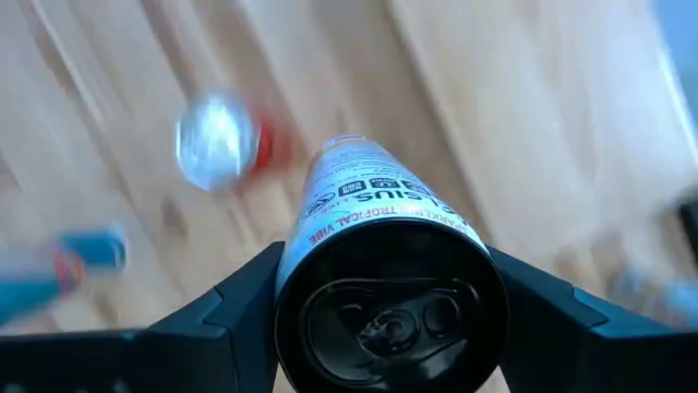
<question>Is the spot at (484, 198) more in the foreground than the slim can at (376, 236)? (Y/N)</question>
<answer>N.</answer>
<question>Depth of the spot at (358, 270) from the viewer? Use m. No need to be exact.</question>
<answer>0.08 m.</answer>
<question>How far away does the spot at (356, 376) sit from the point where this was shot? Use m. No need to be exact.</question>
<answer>0.08 m.</answer>
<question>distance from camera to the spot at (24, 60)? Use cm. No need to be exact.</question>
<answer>34 cm.</answer>
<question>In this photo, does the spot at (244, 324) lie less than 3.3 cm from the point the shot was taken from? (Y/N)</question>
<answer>N.</answer>
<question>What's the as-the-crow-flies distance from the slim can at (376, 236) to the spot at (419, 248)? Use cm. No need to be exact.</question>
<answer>1 cm.</answer>
